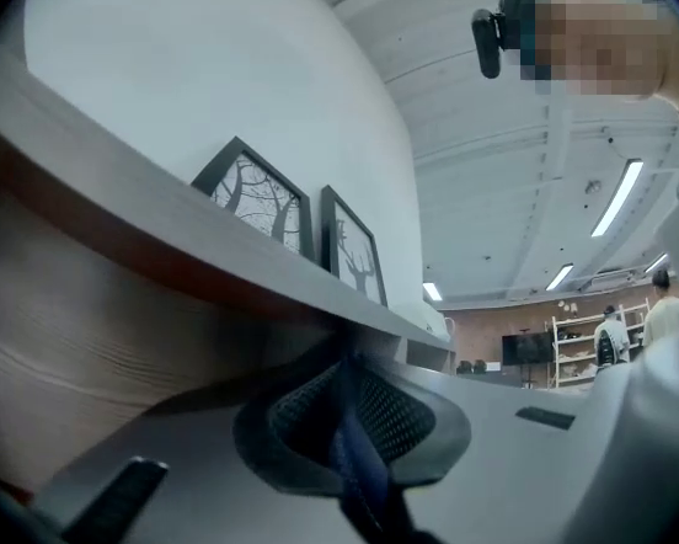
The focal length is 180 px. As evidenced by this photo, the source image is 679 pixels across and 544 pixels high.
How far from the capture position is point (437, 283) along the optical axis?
11.379ft

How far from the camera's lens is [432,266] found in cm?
297.6

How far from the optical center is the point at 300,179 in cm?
23.7

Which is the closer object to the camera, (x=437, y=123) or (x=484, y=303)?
(x=437, y=123)

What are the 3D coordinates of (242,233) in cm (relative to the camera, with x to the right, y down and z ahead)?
(-2.0, -0.8, 3.5)

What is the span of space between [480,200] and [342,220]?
2092mm

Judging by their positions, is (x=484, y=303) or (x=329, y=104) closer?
(x=329, y=104)

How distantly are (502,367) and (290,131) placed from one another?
4.565 metres

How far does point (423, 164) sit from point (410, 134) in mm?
335

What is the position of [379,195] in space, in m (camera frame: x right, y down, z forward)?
(0.110, -0.213, 0.479)

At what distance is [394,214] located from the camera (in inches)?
22.00

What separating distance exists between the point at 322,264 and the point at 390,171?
23.05 inches

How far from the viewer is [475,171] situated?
133.9 cm

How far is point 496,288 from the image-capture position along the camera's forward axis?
3.016 meters

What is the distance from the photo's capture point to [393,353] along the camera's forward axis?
106 millimetres

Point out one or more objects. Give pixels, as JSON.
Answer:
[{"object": "top board", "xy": [201, 270]}, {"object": "dark blue cloth", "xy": [354, 457]}]

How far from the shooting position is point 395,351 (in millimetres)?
108

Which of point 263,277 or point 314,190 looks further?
point 314,190
